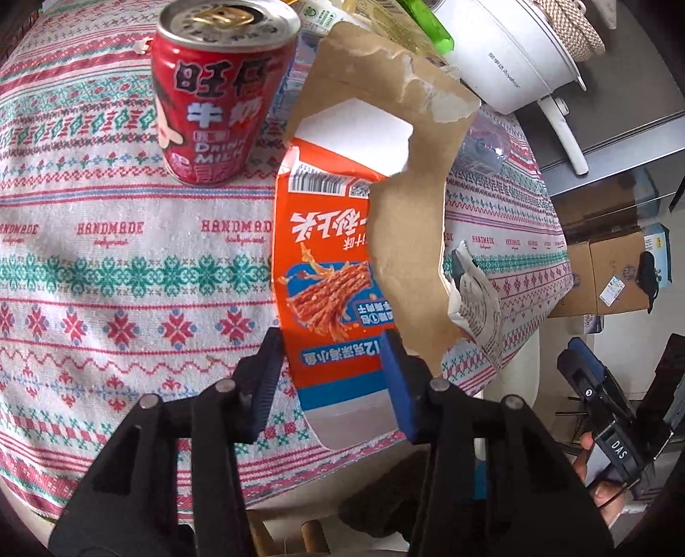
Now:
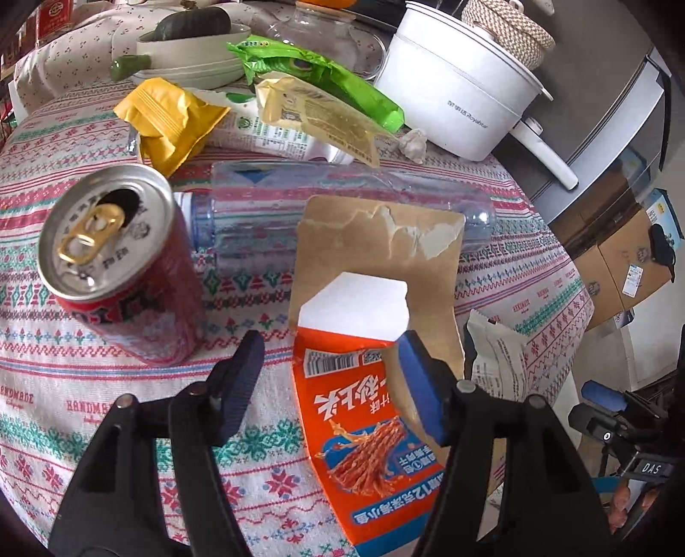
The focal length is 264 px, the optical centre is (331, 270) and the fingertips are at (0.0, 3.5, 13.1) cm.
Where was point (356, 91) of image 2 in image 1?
[420, 13]
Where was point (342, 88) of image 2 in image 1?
[409, 8]
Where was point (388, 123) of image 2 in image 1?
[440, 46]
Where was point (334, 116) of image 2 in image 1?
[395, 27]
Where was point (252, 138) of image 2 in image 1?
[314, 26]
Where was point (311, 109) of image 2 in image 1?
[379, 15]
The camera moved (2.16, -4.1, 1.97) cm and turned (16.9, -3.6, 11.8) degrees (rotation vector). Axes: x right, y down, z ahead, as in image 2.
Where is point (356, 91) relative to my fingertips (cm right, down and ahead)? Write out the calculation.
Match in image 1: (420, 13)
Lens distortion: too large to triangulate
Estimated depth ~ 14.3 cm
Right of the camera ~ 1.7 cm
Down from the camera ~ -11.7 cm
From the fingertips = (right, down, depth) - fingertips = (1.7, -11.7, 14.3) - (0.0, 3.5, 13.1) = (1.7, -15.2, 1.2) cm
Between the fingers? no
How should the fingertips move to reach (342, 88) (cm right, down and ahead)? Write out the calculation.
Match in image 1: (409, 8)
Lens distortion: too large to triangulate
Estimated depth ~ 14.3 cm
Right of the camera ~ 0.7 cm
Down from the camera ~ -11.8 cm
From the fingertips = (right, down, depth) - fingertips = (0.7, -11.8, 14.3) - (0.0, 3.5, 13.1) = (0.7, -15.3, 1.2) cm
Between the fingers? no
